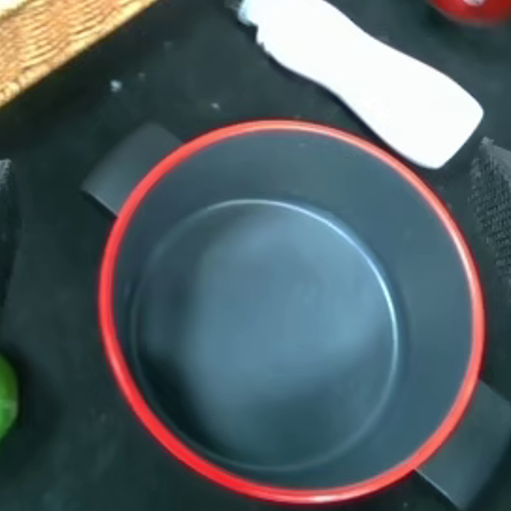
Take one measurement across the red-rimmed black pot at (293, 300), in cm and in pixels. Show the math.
Actual span ≈ 14.4 cm
Edge pixels: (100, 326), (482, 308)
Span in pixels = √((482 − 100)² + (326 − 308)²) = 382 px
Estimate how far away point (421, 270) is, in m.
0.266
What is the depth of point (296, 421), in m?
0.275
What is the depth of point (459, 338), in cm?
23.5
